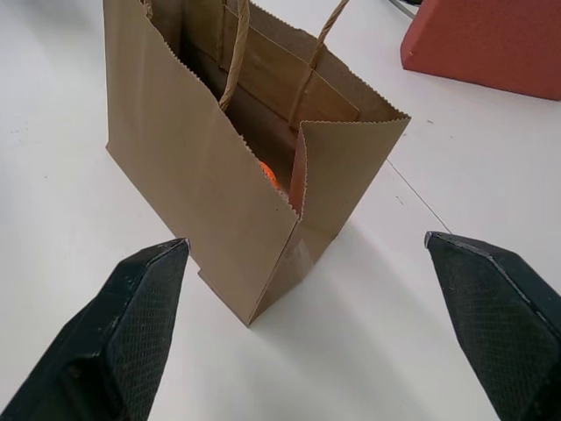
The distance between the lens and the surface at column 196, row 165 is 199 mm.
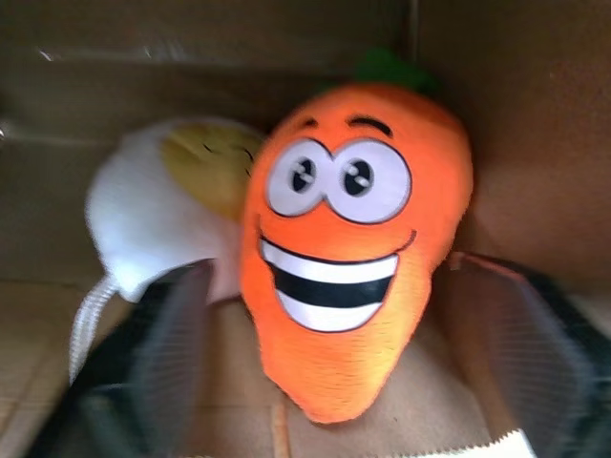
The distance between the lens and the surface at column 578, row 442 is 65 mm.
